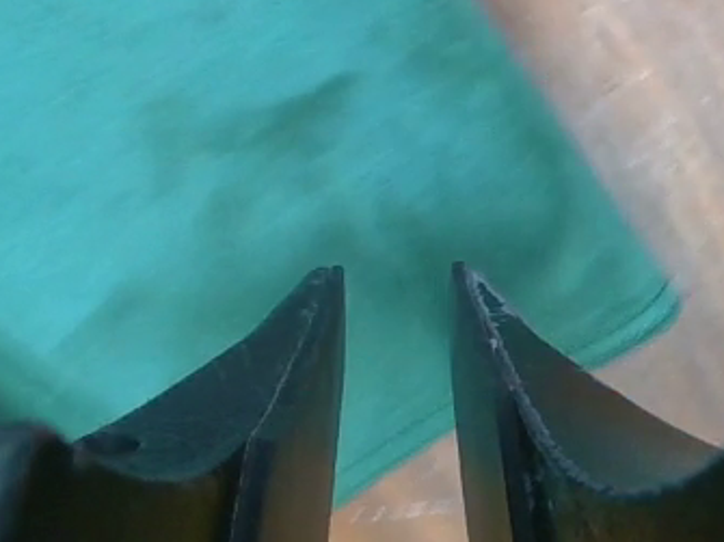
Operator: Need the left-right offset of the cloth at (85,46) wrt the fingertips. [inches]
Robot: Left 2.6 in
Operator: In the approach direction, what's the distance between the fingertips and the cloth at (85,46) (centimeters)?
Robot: Approx. 5.3 cm
